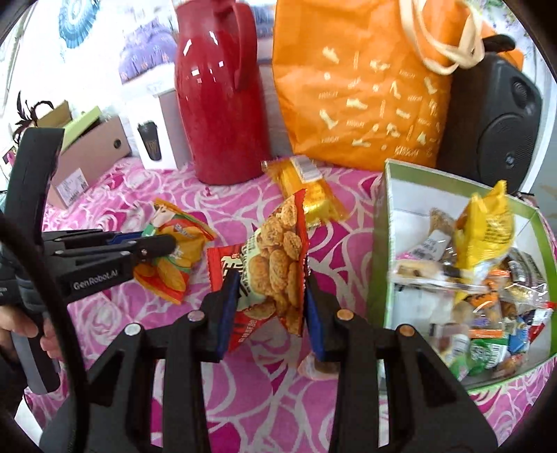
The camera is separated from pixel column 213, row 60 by 211 mm.
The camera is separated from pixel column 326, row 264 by 203 mm.
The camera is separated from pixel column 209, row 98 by 244 mm.
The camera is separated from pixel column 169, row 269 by 178 mm.
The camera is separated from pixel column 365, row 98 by 215 mm.
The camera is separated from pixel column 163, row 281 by 176 mm.
